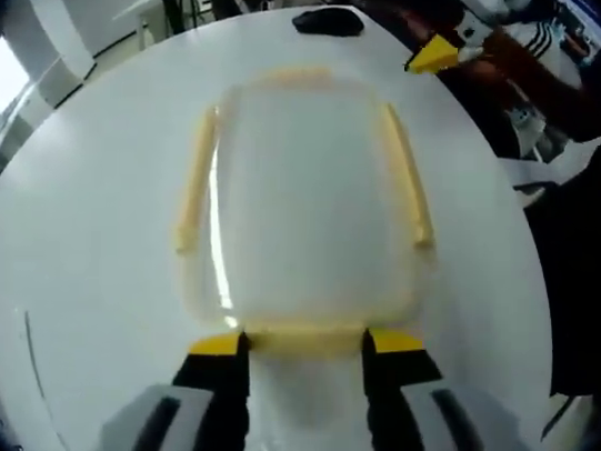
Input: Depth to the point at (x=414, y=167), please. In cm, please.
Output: Approximately 15.6 centimetres.
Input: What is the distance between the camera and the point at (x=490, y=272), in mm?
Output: Approximately 126 millimetres.
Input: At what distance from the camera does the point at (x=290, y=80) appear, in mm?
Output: Approximately 192 millimetres.
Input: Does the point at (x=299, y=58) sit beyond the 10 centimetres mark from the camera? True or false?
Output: True.
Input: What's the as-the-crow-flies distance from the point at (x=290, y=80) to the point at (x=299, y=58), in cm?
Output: Approximately 4.8 centimetres.
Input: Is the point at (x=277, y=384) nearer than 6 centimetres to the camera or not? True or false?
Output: False.
